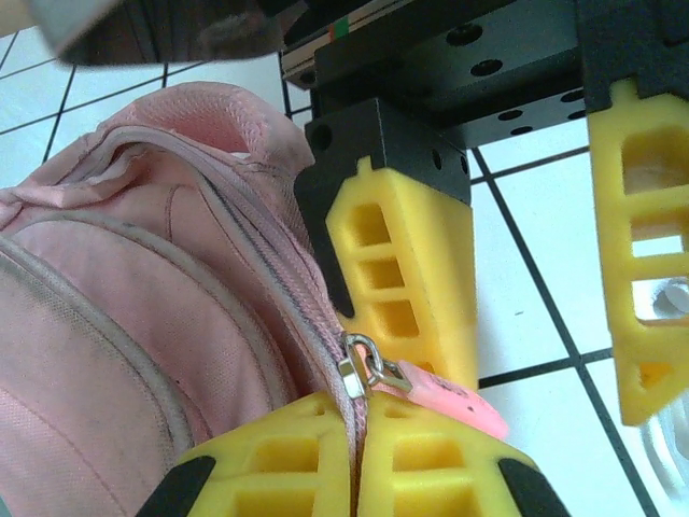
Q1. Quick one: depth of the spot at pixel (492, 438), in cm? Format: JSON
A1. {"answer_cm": 7.1}

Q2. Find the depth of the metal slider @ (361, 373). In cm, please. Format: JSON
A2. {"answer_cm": 8.1}

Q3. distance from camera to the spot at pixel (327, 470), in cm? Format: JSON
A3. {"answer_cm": 6.1}

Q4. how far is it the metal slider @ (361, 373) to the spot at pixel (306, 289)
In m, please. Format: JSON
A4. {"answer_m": 0.022}

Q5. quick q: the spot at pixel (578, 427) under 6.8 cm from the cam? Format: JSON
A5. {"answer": false}

